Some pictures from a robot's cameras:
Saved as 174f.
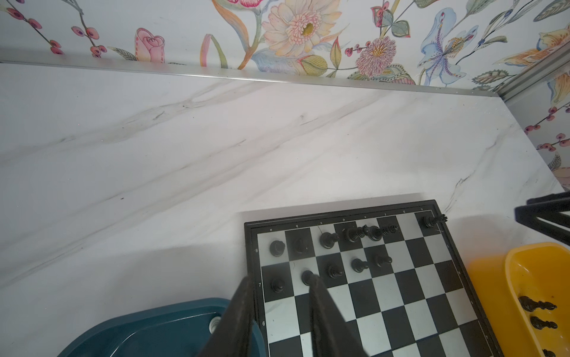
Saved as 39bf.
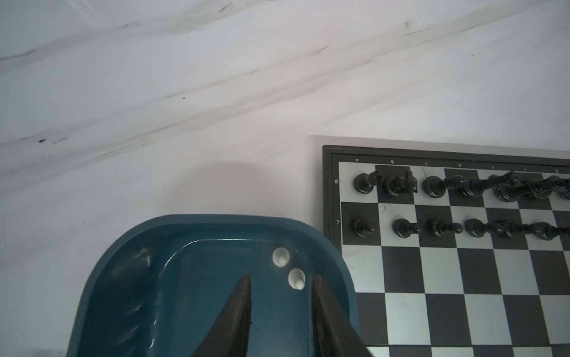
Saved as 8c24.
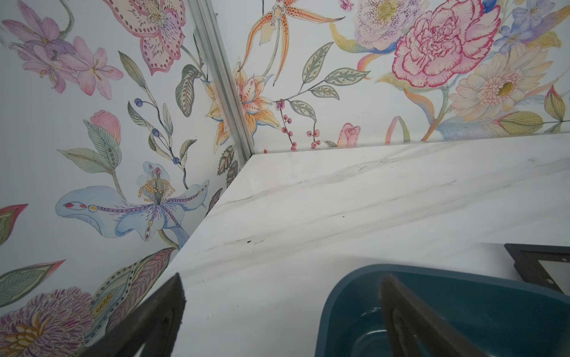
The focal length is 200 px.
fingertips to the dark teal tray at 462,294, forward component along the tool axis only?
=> 24 mm
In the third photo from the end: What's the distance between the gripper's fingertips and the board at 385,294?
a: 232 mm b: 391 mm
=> a: 232 mm
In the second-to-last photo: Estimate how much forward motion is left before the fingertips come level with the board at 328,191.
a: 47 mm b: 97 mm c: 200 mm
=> b: 97 mm
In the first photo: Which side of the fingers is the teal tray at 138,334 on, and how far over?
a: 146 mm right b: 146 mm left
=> b: 146 mm left
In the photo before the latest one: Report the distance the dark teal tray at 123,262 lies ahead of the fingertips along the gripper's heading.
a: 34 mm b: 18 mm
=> a: 34 mm
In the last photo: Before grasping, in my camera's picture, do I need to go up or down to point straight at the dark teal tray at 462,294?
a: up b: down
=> b: down
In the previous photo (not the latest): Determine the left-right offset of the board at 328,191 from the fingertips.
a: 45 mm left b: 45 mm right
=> b: 45 mm right
